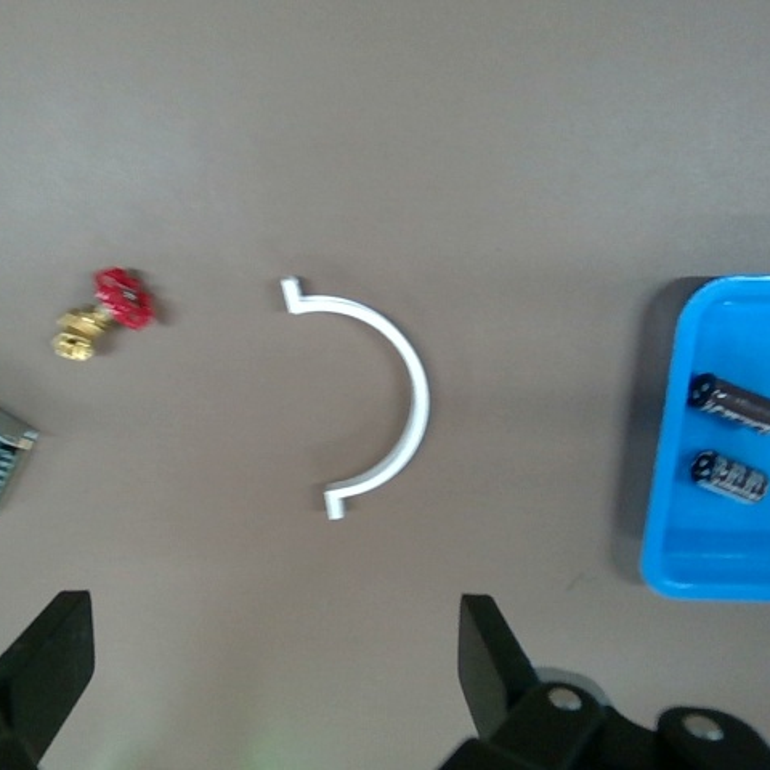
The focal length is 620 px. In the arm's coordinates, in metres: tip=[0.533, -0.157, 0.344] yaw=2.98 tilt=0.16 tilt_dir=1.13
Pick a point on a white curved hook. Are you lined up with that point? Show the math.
White curved hook: at (297, 303)
Where the gripper would land: (319, 367)
Gap right in the image ≈ -0.015 m
Gap up in the image ≈ 0.053 m
Image right, in the arm's axes = (cos(yaw), sin(yaw)) = (cos(2.98), sin(2.98)) = (-0.987, 0.161)
Image up, in the arm's axes = (-sin(yaw), cos(yaw)) = (-0.161, -0.987)
Move = gap right × image right + gap up × image up = -0.015 × (-0.987, 0.161) + 0.053 × (-0.161, -0.987) = (0.006, -0.055) m
Target = tip + move = (0.533, -0.157) + (0.006, -0.055) = (0.539, -0.212) m
Length of the move = √(0.006² + (-0.055)²) = 0.055 m
Lined up (within 0.02 m)? 0.055 ≥ 0.02, so no
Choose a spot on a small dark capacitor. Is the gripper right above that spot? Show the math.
Small dark capacitor: at (717, 397)
Where the gripper would land: (319, 367)
Gap right in the image ≈ 0.299 m
Gap up in the image ≈ -0.022 m
Image right, in the arm's axes = (cos(yaw), sin(yaw)) = (cos(2.98), sin(2.98)) = (-0.987, 0.161)
Image up, in the arm's axes = (-sin(yaw), cos(yaw)) = (-0.161, -0.987)
Move = gap right × image right + gap up × image up = 0.299 × (-0.987, 0.161) + (-0.022) × (-0.161, -0.987) = (-0.292, 0.070) m
Target = tip + move = (0.533, -0.157) + (-0.292, 0.070) = (0.241, -0.087) m
Length of the move = √((-0.292)² + 0.070²) = 0.300 m
Lined up (within 0.02 m)? 0.300 ≥ 0.02, so no
